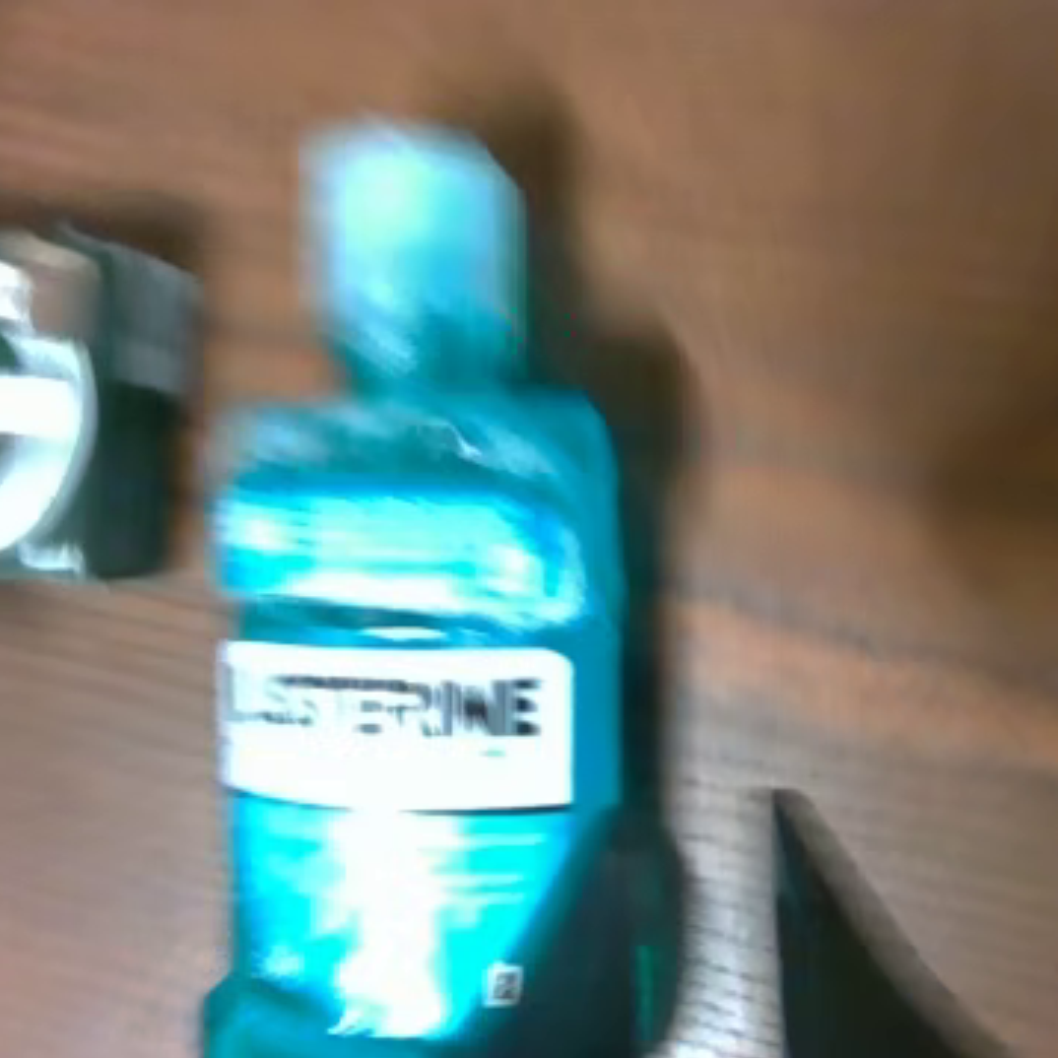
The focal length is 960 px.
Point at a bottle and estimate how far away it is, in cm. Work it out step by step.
Position in the image: (418, 503)
Opposite edges: (226, 594), (622, 594)
Apparent size = 622 - 226 = 396 px
True size ≈ 6.2 cm
Distance from the camera = focal length * true size / apparent size = 960 * 6.2 / 396 = 15.0 cm
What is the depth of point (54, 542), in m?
0.172
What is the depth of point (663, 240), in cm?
17.6
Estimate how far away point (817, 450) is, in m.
0.172
